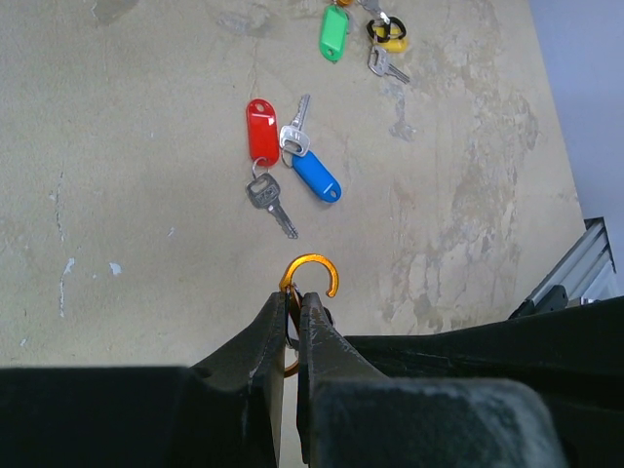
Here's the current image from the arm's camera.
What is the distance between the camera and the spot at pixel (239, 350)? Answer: It's 8.7 cm away.
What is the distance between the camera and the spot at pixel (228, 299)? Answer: It's 24.8 cm away.
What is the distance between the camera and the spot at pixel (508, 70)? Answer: It's 48.8 cm away.
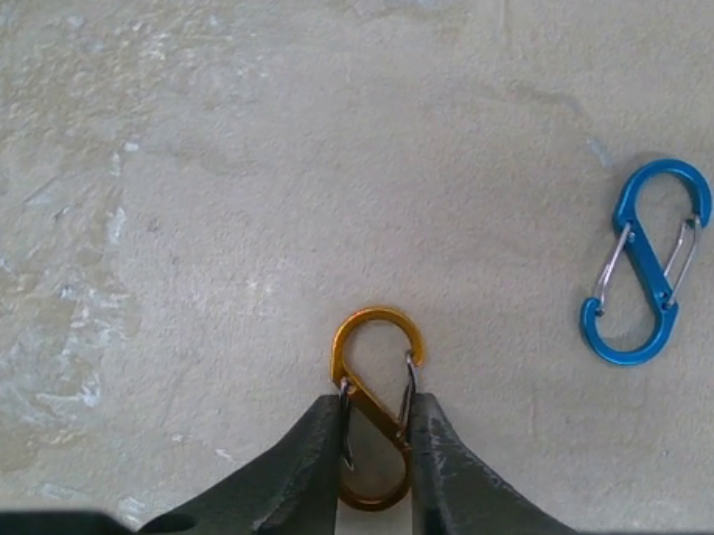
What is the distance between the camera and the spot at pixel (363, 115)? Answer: It's 15.1 cm away.
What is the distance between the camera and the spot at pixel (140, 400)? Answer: It's 15.5 cm away.
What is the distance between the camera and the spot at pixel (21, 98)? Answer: It's 15.5 cm away.
